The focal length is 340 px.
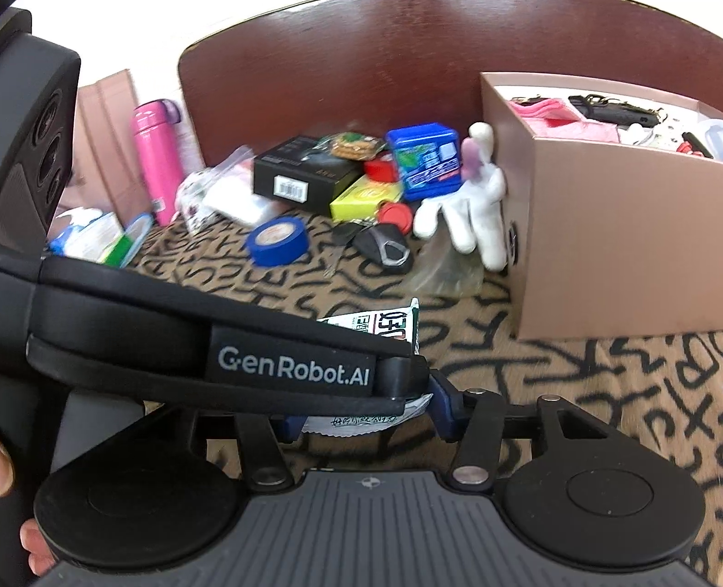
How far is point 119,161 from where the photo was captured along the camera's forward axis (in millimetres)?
403

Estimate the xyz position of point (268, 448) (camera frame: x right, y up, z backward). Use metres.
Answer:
(-0.020, -0.033, -0.067)

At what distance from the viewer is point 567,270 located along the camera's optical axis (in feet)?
0.47

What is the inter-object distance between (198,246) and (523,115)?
336mm

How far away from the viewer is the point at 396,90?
335mm

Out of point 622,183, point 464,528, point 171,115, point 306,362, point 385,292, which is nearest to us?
point 464,528

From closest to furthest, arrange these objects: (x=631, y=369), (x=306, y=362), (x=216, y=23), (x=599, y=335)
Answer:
(x=306, y=362) → (x=631, y=369) → (x=599, y=335) → (x=216, y=23)

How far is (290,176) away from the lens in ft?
1.06

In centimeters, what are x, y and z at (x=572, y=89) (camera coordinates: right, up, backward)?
(22.5, 22.1, -26.7)

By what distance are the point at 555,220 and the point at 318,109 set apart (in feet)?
1.11

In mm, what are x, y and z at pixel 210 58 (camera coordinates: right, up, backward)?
(-204, 312, -344)

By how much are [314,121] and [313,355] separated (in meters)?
0.39

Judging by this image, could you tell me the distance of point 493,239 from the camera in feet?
0.73

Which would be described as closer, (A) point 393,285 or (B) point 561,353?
(B) point 561,353

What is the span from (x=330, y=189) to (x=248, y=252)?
0.325 ft

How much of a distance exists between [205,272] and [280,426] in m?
0.25

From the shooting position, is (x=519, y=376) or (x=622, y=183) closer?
(x=622, y=183)

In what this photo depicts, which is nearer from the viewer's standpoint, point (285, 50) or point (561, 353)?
point (561, 353)

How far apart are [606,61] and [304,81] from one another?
356 millimetres

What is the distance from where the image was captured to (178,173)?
17.17 inches

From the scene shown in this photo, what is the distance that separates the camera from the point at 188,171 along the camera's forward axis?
46.4cm

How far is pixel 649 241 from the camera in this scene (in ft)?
0.38

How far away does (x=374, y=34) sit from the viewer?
0.30 metres
